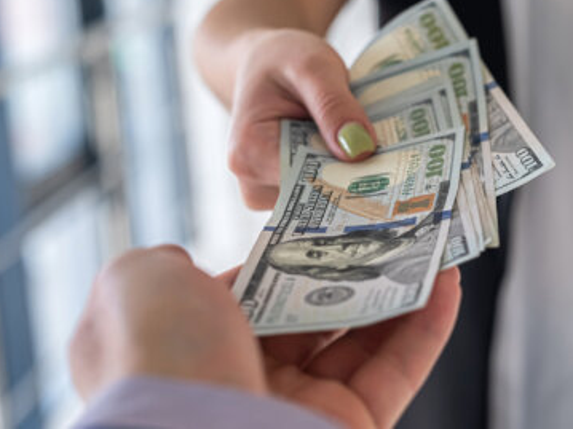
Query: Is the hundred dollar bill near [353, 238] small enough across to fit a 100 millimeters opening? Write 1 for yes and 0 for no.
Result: 1
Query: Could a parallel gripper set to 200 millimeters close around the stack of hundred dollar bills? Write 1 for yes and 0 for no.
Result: 1
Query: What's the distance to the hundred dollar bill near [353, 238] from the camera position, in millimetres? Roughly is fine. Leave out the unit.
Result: 561
